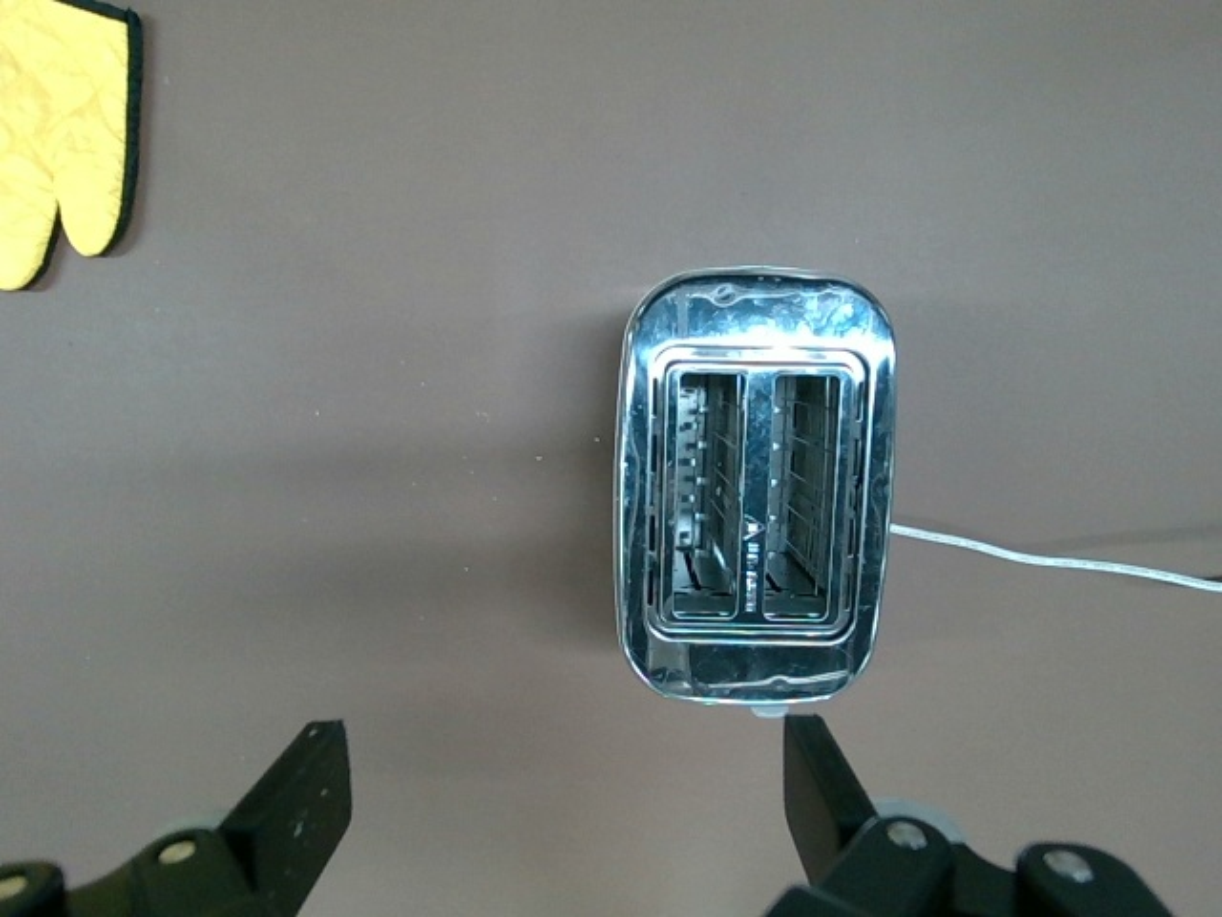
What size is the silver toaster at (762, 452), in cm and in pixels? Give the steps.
True span ≈ 25.0 cm
Opposite edges: (762, 270), (762, 713)
Apparent span = 713 − 270 = 443 px
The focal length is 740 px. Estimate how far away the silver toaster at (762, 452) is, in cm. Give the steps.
Distance from the camera = focal length × true span ÷ apparent span = 740 × 25.0 ÷ 443 = 41.8 cm
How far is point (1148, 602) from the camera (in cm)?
59.5
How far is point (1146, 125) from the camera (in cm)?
55.1
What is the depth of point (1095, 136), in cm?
55.2
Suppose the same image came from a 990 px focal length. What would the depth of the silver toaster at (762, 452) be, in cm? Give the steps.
Distance from the camera = focal length × true span ÷ apparent span = 990 × 25.0 ÷ 443 = 55.9 cm
